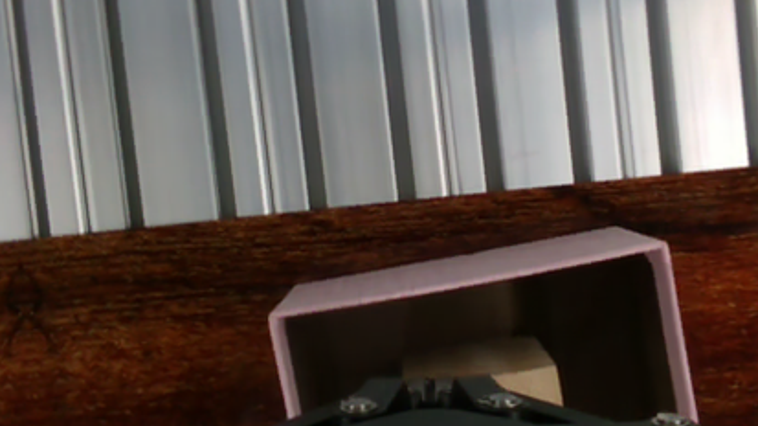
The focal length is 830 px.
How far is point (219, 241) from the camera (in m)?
0.368
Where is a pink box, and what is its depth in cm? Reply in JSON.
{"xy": [573, 289], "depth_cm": 37.3}
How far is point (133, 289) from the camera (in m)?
0.367
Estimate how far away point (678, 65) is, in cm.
37.8
